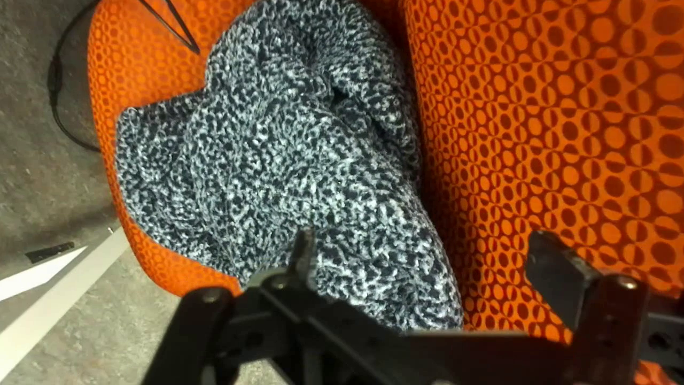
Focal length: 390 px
Q: Pixel 168,182 further away than pixel 370,123? True or false?
A: true
Q: Looking at this photo, would you say pixel 608,175 is nearer to the camera than pixel 406,201? True or false?
A: true
Q: Compute the depth of pixel 271,114 in camera coordinates. In cm, please. No need to be exact. Leave out the unit.
A: 39
Q: Compute the depth of pixel 664,72 in camera coordinates. In cm, please. No need to be exact. Leave out the unit.
A: 18
Q: Tell me the distance between the camera and pixel 321,324. In cm, please. No need to be exact. Leave out the unit.
A: 9
Q: What distance separates pixel 168,182 from pixel 664,72 (cm)? No need to be exact. Leave out the unit.
A: 48
